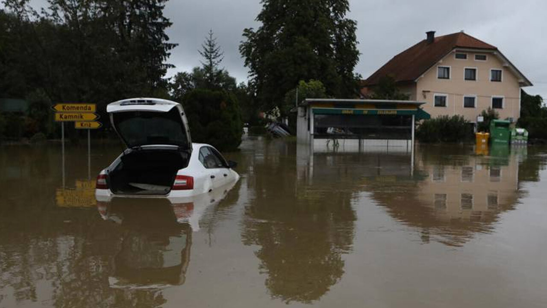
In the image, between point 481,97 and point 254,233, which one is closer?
point 254,233

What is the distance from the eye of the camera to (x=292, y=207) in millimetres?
9539

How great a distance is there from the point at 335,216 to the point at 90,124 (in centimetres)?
894

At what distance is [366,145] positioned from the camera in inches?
1228

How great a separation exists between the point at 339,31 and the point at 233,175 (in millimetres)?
35932

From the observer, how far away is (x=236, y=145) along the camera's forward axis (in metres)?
24.6

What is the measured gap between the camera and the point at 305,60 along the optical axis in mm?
41938

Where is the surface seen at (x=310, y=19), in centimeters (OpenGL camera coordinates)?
(313, 1143, -4256)

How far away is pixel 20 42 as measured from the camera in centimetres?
3172

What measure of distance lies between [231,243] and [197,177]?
2.77 meters

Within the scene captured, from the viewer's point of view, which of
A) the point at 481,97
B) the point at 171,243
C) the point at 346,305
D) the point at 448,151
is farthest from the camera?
the point at 481,97

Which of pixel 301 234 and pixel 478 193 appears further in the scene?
pixel 478 193

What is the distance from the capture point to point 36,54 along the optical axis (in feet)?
104

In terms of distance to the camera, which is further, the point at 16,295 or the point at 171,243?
the point at 171,243

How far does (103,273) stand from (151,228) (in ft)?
7.16

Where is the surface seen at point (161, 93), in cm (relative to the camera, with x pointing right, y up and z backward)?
(-875, 469, -3919)

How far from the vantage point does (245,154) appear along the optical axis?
2406 centimetres

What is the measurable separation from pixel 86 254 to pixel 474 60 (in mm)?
45693

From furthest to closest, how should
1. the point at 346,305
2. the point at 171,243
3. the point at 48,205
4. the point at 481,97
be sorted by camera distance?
the point at 481,97 → the point at 48,205 → the point at 171,243 → the point at 346,305

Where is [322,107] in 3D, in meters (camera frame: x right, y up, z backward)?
(2.97, 2.86, -30.72)

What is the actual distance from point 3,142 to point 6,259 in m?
31.2

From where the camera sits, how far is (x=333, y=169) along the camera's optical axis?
17.2 m

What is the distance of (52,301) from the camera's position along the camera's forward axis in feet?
14.8
